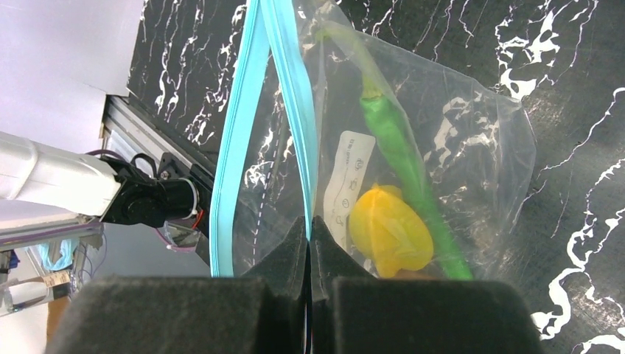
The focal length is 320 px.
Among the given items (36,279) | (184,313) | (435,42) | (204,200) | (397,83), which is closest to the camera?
(184,313)

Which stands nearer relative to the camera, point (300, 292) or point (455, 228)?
point (300, 292)

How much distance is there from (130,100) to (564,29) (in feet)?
2.214

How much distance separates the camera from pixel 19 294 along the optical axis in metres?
0.727

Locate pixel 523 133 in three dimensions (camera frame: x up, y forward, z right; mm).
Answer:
(40, 266, 177)

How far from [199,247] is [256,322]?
527mm

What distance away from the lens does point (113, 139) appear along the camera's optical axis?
0.662m

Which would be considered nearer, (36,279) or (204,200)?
(204,200)

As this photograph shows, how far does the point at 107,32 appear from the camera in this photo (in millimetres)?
583

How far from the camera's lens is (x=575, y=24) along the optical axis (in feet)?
0.799

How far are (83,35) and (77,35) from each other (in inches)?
0.40

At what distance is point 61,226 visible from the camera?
0.674 m

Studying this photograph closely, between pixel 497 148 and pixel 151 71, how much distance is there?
56.2cm

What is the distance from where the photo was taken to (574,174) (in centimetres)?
25.0

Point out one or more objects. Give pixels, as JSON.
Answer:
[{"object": "green chili", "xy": [398, 147]}, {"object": "yellow fruit", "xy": [390, 228]}, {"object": "clear zip-top bag", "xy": [457, 140]}]

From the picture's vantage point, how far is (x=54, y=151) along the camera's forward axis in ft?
1.099

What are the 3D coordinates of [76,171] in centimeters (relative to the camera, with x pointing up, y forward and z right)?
(1.0, 34.5, -25.8)

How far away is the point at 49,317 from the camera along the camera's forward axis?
2.996 feet
